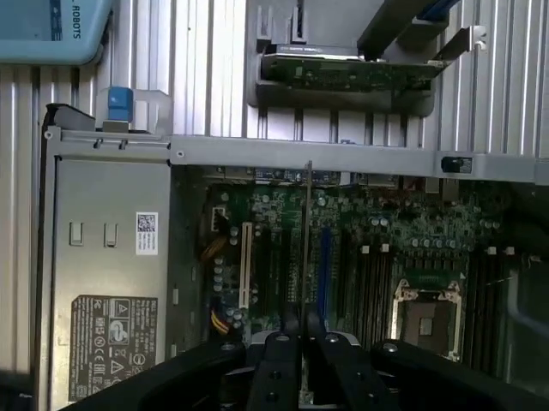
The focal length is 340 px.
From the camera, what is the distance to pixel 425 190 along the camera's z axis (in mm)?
331

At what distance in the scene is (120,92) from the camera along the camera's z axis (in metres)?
0.198

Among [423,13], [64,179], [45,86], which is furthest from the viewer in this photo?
[45,86]

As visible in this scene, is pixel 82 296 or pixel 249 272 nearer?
pixel 82 296

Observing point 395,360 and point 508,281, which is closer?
point 395,360

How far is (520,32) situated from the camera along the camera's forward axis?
0.385 meters

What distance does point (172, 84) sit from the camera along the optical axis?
360mm

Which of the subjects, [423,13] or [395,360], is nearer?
[395,360]

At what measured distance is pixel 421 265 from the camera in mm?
355

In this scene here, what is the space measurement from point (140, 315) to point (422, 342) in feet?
0.985

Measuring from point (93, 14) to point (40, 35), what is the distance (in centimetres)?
5.5

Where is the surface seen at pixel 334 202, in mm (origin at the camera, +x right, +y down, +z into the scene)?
(63, -7, 354)

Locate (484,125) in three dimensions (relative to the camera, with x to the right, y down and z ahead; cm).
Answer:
(24.1, -9.7, 38.3)

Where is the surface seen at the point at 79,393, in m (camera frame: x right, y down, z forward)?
(-0.116, 0.110, 0.198)

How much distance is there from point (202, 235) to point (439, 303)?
0.858ft

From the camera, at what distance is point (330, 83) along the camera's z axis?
33.4 cm

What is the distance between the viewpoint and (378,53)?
1.195 feet

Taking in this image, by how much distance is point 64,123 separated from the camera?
0.202 metres

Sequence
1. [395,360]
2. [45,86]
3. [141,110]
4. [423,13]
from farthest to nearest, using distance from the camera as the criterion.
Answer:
[45,86] → [423,13] → [141,110] → [395,360]

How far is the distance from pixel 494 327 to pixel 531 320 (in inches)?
1.46

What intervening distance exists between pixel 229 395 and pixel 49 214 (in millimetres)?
160

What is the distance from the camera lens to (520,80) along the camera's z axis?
0.386 metres

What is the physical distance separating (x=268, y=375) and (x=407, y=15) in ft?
1.011
